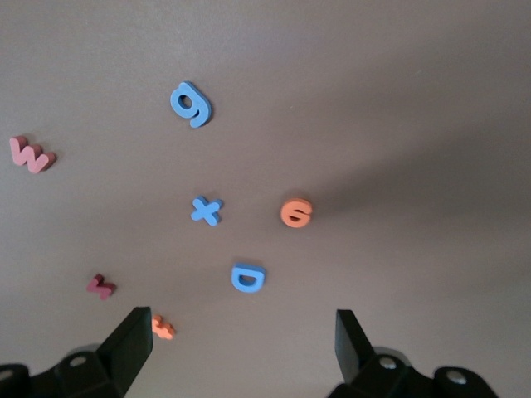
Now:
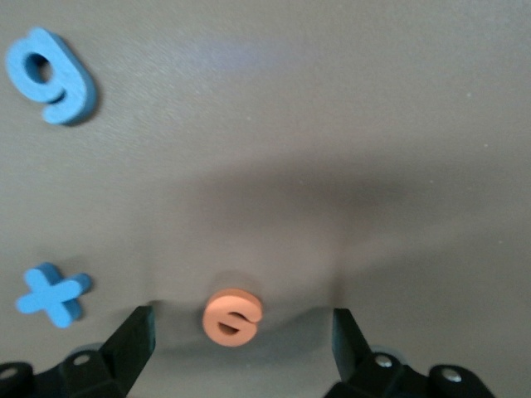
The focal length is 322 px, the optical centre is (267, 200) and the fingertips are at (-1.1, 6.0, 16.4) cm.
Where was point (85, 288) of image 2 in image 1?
[220, 206]
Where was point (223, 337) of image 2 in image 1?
[292, 223]
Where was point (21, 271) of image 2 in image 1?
[191, 200]
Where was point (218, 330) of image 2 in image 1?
[289, 219]
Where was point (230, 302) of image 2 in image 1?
[294, 204]
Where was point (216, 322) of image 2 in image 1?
[288, 215]
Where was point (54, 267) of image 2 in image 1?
[203, 197]
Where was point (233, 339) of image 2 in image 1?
[297, 223]
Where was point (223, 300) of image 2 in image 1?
[290, 204]
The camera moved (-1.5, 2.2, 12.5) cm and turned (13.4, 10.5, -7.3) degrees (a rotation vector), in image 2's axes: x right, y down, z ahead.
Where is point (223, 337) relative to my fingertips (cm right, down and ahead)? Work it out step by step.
Same point in image 1: (292, 223)
Lens distortion: small
Without the rotation = (292, 223) rotated by (-13.4, -10.5, 7.3) degrees = (224, 301)
Disparity in y = 301 − 337 = -36 px
Pixels from centre = 301 − 200 = 101 px
Depth = (focal length × move down − pixels from centre × move ahead) ÷ disparity = (322 × 2.2 − 101 × 12.5) ÷ (-36) = (708.4 − 1262.5) ÷ (-36) = -554.1 ÷ (-36) = 15.4 cm
Right of the camera = (x − centre x) × depth ÷ focal length = (223 − 267) × 15.4 ÷ 322 = -2.1 cm
Down from the camera = (y − centre y) × depth ÷ focal length = (337 − 200) × 15.4 ÷ 322 = 6.6 cm
Offset = (right, down, depth) − fingertips = (-2.1, 6.6, 15.4) − (-1.1, 6.0, 16.4) = (-1.0, 0.6, -1.0) cm
Would closing now pinch that exact spot? yes
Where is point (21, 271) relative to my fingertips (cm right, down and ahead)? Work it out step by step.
Same point in image 1: (191, 200)
Lens distortion: small
Without the rotation = (191, 200) rotated by (-13.4, -10.5, 7.3) degrees = (118, 264)
Disparity in x = 118 − 21 = 97 px
Pixels from centre = 118 − 267 = -149 px
Depth = (focal length × move right − pixels from centre × move ahead) ÷ disparity = (322 × (-1.5) − (-149) × 12.5) ÷ 97 = (-483 − (-1862.5)) ÷ 97 = 1379.5 ÷ 97 = 14.2 cm
Right of the camera ≈ -11.0 cm
Down from the camera ≈ 3.2 cm
Offset = (right, down, depth) − fingertips = (-11.0, 3.2, 14.2) − (-1.1, 6.0, 16.4) = (-9.9, -2.8, -2.2) cm
Would closing now pinch that exact spot? no
